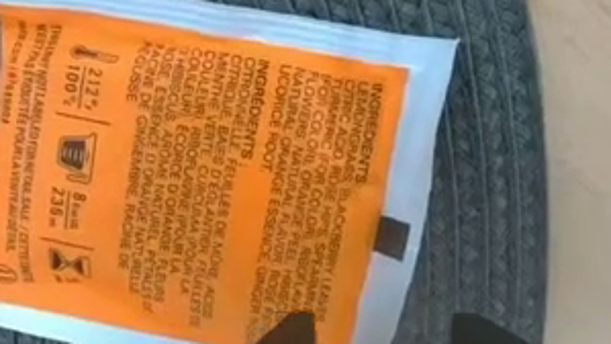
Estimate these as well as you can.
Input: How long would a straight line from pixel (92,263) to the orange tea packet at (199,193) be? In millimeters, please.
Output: 24 mm
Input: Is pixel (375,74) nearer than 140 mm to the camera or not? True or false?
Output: true
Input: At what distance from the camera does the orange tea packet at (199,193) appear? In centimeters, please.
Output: 11.5 cm
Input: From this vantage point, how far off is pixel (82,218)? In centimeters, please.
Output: 11.9 cm
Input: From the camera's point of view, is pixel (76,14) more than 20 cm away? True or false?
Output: false
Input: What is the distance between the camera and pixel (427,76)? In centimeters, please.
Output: 10.8 cm
